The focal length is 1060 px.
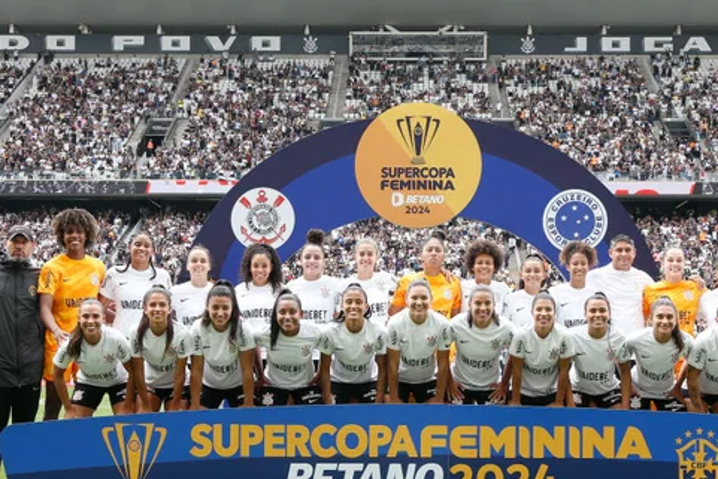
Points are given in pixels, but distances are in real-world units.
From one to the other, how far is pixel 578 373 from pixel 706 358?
35.3 inches

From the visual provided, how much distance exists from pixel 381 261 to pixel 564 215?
21178mm

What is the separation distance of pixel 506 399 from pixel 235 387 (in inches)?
75.0

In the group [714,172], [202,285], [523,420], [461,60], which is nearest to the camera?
[523,420]

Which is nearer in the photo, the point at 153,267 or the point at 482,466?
the point at 482,466

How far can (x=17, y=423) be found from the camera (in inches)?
284

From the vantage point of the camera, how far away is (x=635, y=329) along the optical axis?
8.46 metres

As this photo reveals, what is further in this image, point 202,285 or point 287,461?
point 202,285

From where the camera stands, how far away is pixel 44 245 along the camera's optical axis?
113ft

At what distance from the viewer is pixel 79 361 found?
7.24 m

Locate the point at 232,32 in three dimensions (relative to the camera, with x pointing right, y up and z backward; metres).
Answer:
(-4.96, 8.13, -42.05)

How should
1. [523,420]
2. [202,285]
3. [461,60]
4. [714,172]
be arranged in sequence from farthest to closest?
[461,60], [714,172], [202,285], [523,420]

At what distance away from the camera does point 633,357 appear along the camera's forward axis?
7244 millimetres

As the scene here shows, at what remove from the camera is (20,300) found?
7227 millimetres

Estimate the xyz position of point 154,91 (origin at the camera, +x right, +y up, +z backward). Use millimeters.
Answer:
(-7805, 5640, -41060)

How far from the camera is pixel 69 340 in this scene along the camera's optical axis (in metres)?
7.21

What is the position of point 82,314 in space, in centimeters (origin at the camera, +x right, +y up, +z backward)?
(-181, -49, -700)

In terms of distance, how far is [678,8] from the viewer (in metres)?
39.3

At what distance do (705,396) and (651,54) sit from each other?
36.0 metres

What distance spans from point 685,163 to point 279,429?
30945 millimetres

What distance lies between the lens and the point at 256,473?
6.65 meters

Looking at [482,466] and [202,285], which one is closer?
[482,466]

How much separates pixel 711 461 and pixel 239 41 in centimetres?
3708
